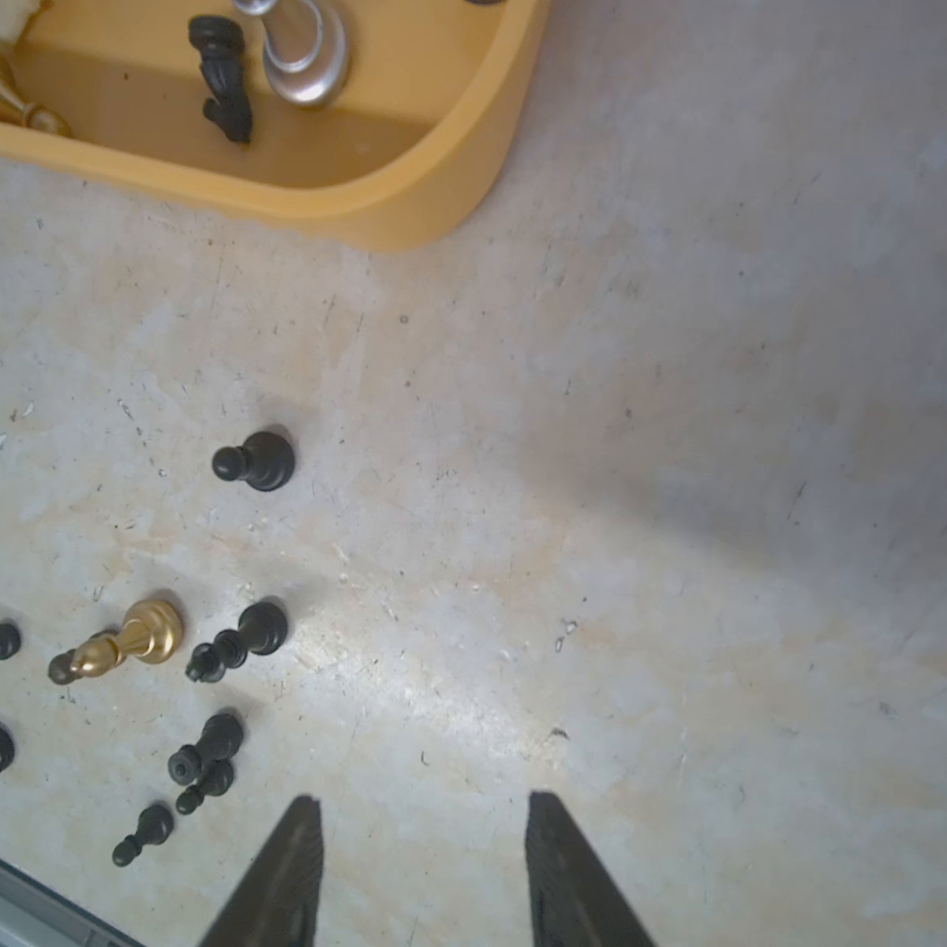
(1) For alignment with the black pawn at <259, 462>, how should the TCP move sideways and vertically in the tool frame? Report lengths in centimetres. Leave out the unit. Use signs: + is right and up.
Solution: -6.1, +1.3
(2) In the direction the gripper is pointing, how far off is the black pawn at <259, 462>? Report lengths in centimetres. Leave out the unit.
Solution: 11.1
